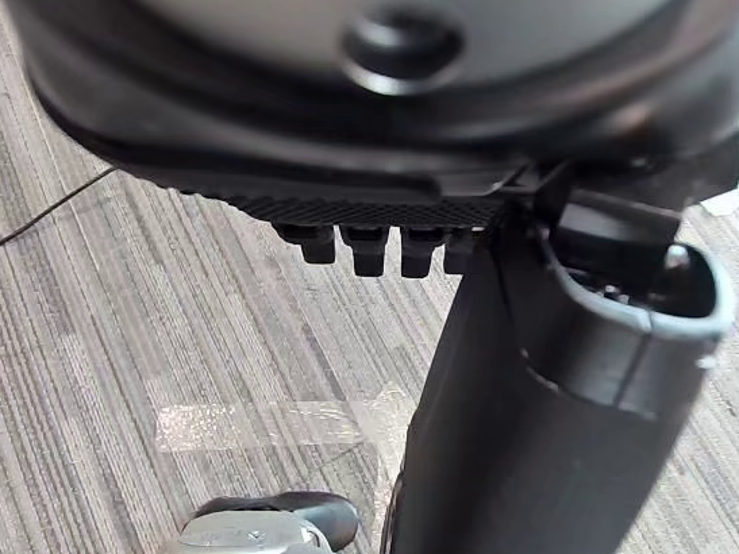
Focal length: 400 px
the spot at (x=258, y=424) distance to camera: 558 mm.
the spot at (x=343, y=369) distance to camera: 585 mm.
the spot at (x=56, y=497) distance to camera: 524 mm.
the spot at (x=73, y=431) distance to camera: 551 mm.
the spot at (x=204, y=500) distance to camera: 521 mm.
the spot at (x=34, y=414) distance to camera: 558 mm.
